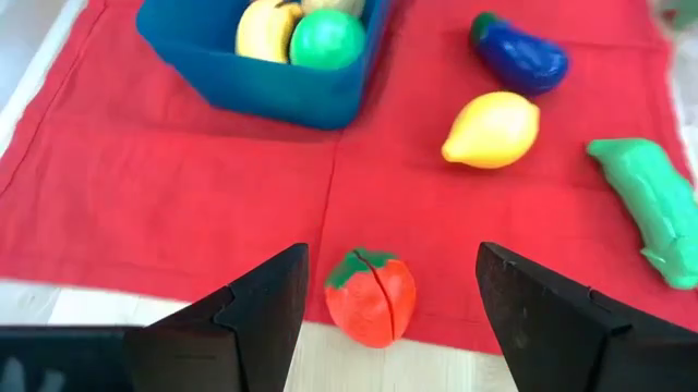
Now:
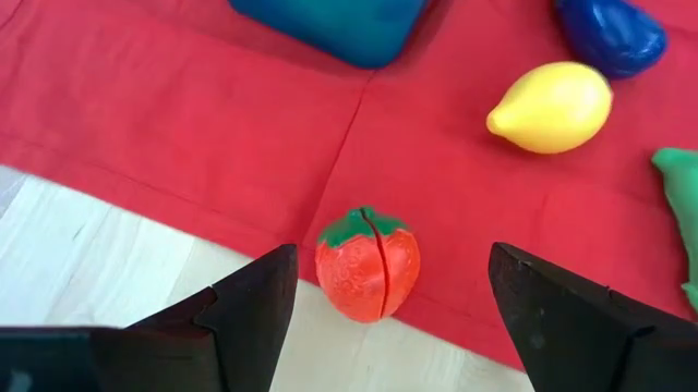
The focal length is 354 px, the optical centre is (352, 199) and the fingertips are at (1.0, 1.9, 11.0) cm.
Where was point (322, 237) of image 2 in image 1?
[327, 283]
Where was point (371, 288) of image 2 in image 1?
[378, 315]
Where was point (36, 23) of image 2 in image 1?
[47, 156]
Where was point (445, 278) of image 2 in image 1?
[440, 293]
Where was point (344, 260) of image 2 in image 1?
[350, 296]
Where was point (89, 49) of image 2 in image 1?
[96, 168]
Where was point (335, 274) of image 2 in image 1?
[345, 310]
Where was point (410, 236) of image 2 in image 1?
[401, 264]
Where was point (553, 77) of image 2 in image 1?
[486, 107]
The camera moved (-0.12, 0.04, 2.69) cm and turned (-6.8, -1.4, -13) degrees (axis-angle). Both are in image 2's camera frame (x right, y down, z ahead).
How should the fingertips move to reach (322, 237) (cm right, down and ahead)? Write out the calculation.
In image 1: (327, 283)
Lens distortion: small
With the camera's turn undone = (327, 283) rotated by (6.8, 1.4, 13) degrees = (323, 233)
Disparity in y = 233 - 237 = -4 px, too small to triangulate
Depth ≈ 14.5 cm
Right of the camera = (x - centre x) · depth / focal length = (322 - 352) · 14.5 / 354 = -1.2 cm
Down from the camera = (y - centre y) · depth / focal length = (237 - 199) · 14.5 / 354 = 1.6 cm
Offset = (right, down, depth) - fingertips = (-1.2, 1.6, 14.5) - (1.0, 1.9, 11.0) = (-2.2, -0.3, 3.5) cm
If I closed now, would that point be between the fingertips? no
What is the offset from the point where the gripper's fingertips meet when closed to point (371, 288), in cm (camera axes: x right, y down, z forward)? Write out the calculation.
In image 1: (378, 315)
Lens distortion: small
With the camera's turn undone = (378, 315) rotated by (6.8, 1.4, 13) degrees = (364, 274)
Disparity in y = 274 - 288 = -14 px
Pixels from centre = 274 - 199 = 75 px
Depth = (focal length · move down - pixels from centre · move ahead) / disparity = (354 · 0.04 - 75 · 2.69) / (-14) = (14.16 - 201.75) / (-14) = -187.59 / (-14) = 13.4 cm
Right of the camera = (x - centre x) · depth / focal length = (371 - 352) · 13.4 / 354 = 0.7 cm
Down from the camera = (y - centre y) · depth / focal length = (288 - 199) · 13.4 / 354 = 3.4 cm
Offset = (right, down, depth) - fingertips = (0.7, 3.4, 13.4) - (1.0, 1.9, 11.0) = (-0.3, 1.5, 2.4) cm
If I closed now, would that point be between the fingertips? no
